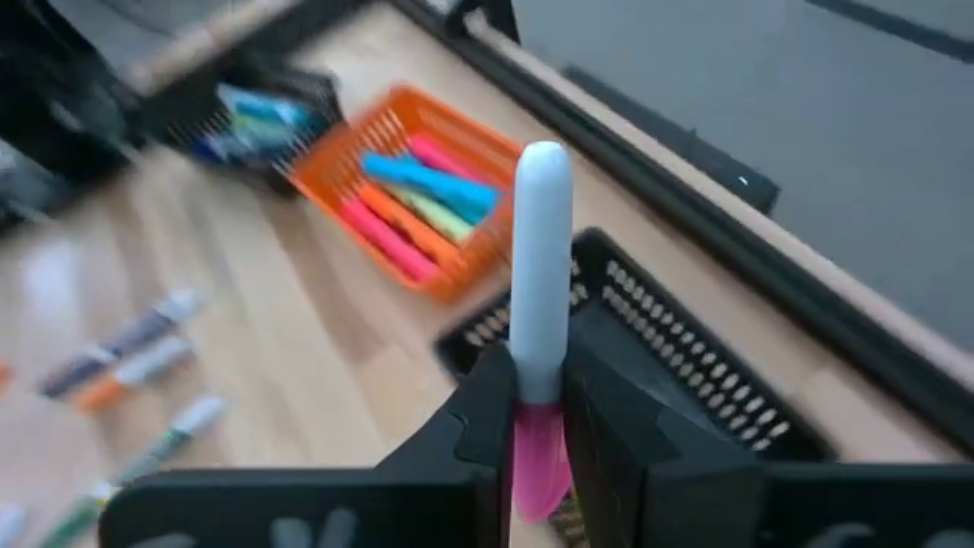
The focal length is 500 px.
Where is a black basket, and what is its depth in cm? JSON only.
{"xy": [271, 78], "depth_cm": 44.6}
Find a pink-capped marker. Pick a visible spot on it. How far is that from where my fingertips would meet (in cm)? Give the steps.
Where the fingertips would meet: at (536, 359), depth ≈ 10.9 cm
Pink-capped marker: at (542, 180), depth ≈ 8.5 cm
Ahead = object depth − fingertip depth = 8.5 − 10.9 = -2.4 cm
Right of the fingertips ≈ -0.1 cm
Down from the fingertips ≈ -3.5 cm
Distance = √(ahead² + right² + down²) = √((-2.4)² + (-0.1)² + (-3.5)²) = 4.2 cm
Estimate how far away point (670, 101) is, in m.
1.499
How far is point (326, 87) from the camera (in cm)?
41.1
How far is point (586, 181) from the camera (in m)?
0.355
